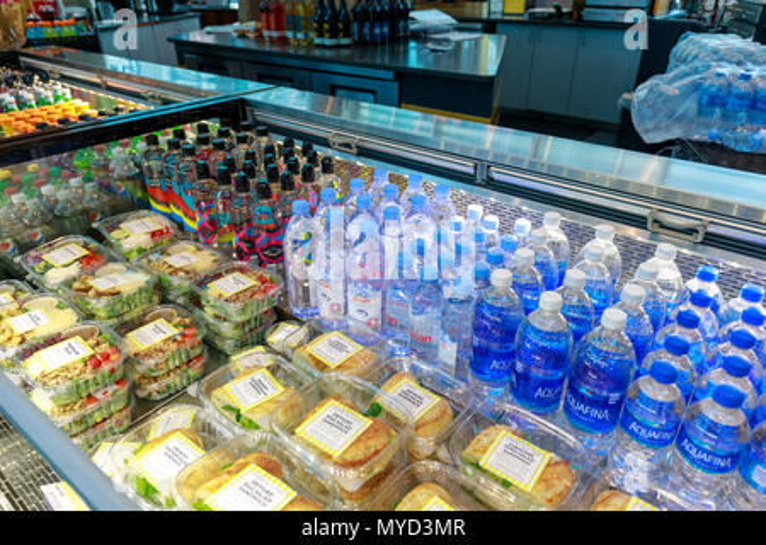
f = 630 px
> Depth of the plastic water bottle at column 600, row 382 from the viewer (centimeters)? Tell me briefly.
66.2 cm or so.
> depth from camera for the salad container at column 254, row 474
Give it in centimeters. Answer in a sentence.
I'd estimate 59.9 cm.
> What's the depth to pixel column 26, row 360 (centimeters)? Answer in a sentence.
It's roughly 75.9 cm from the lens.
